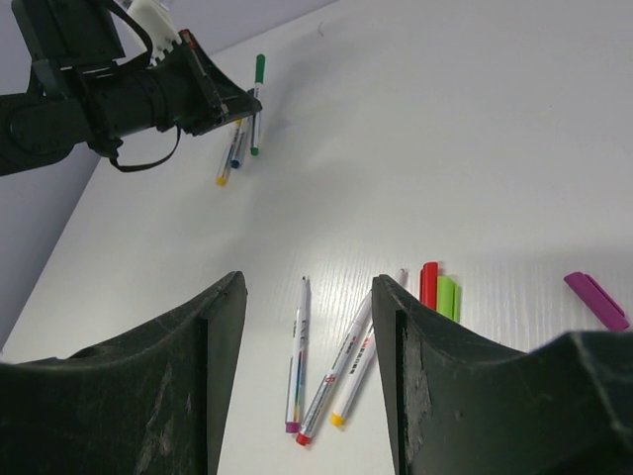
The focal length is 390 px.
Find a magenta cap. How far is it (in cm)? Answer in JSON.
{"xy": [591, 294], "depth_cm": 23.9}
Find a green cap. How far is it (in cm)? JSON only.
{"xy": [260, 63], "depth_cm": 56.2}
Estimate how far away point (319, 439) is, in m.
0.290
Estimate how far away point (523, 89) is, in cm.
34.4
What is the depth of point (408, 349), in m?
0.086
